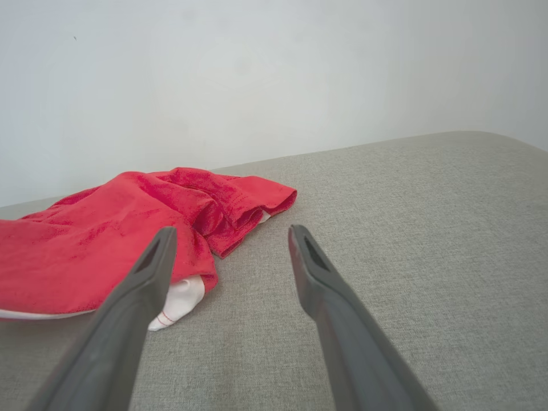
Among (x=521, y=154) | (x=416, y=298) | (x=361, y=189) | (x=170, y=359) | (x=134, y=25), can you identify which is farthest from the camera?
(x=134, y=25)

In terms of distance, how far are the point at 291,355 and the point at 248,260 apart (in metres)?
0.09

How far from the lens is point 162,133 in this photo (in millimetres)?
580

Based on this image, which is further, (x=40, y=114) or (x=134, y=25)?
(x=40, y=114)

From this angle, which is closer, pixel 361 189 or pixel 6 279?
pixel 6 279

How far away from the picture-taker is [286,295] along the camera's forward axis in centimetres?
20.5

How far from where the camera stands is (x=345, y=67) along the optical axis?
0.54 meters

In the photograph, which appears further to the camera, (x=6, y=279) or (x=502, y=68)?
(x=502, y=68)

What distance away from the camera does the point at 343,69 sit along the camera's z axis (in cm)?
54.5

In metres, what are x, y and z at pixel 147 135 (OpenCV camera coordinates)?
(-0.266, -0.150, 0.579)

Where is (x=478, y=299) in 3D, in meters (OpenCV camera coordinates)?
(0.132, 0.062, 0.188)

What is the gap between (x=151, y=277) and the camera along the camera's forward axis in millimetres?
80

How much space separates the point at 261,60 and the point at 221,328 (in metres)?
0.49

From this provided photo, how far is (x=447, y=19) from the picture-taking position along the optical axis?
20.28 inches

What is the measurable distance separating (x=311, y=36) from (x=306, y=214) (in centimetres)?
38.6

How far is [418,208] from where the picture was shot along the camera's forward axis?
0.28 meters

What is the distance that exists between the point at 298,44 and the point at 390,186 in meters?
0.35

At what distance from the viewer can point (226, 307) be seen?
0.20 meters

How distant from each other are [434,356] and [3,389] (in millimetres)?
285

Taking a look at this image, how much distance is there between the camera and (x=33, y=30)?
0.48 m

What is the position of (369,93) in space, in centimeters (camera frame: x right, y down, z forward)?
(17.9, -21.1, 56.4)

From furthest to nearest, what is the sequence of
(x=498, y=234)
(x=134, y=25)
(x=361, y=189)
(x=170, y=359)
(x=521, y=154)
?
(x=134, y=25) → (x=521, y=154) → (x=361, y=189) → (x=498, y=234) → (x=170, y=359)

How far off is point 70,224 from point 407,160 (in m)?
0.39
